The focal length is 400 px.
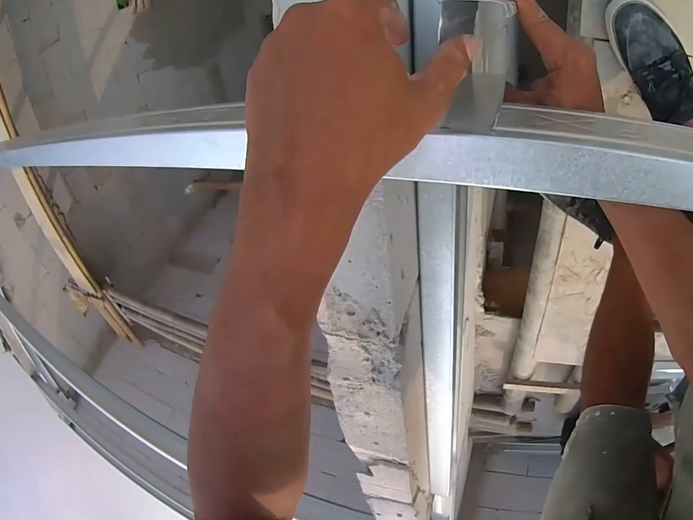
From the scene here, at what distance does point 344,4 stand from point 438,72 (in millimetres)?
60

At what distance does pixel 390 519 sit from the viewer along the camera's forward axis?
1.820 ft

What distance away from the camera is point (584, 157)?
182 millimetres

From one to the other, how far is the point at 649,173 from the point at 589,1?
0.438 meters

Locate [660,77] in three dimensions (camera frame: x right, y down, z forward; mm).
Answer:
(421, -253, 376)

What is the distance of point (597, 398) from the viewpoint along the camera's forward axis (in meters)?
0.424

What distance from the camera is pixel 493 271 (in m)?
1.246

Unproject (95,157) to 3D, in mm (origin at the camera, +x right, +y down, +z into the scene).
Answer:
(-264, -94, 338)

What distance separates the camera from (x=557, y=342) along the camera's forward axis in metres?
0.962

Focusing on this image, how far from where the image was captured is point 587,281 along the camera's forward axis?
0.759 meters

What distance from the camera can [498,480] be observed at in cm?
161.5

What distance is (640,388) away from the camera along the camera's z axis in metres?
0.395

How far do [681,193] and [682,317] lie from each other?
11.9 cm

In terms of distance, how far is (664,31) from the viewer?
13.54 inches

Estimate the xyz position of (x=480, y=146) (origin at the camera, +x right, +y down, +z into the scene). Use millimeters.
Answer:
(73, -64, 206)
